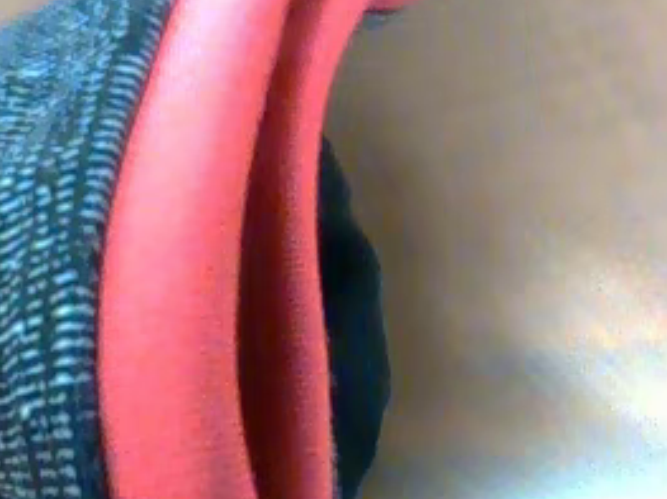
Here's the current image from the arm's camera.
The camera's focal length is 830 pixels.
Let me know whether pixel x=214, y=388 is farther from the camera than 5 cm. yes
closer one? pixel x=117, y=381 / pixel x=429, y=480 pixel x=117, y=381
Find the depth of pixel x=366, y=191. [centimeters] 19.1
How far back from the lens is pixel x=409, y=54 in centimeters? 19.1
